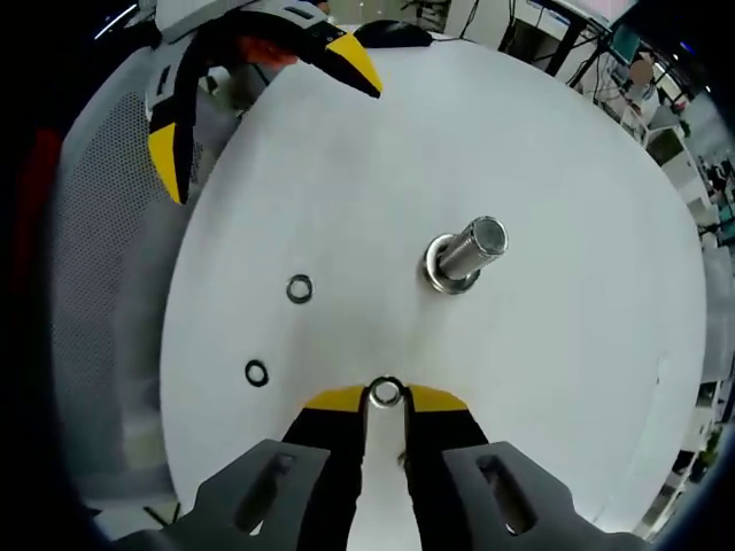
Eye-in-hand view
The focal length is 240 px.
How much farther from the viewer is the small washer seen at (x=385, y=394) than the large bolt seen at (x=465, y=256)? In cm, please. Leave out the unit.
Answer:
2.1
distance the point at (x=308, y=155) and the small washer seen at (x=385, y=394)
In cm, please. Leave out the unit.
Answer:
18.0
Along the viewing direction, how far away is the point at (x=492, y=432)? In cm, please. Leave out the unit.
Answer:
13.6
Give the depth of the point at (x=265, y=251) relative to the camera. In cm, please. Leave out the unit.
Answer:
15.8
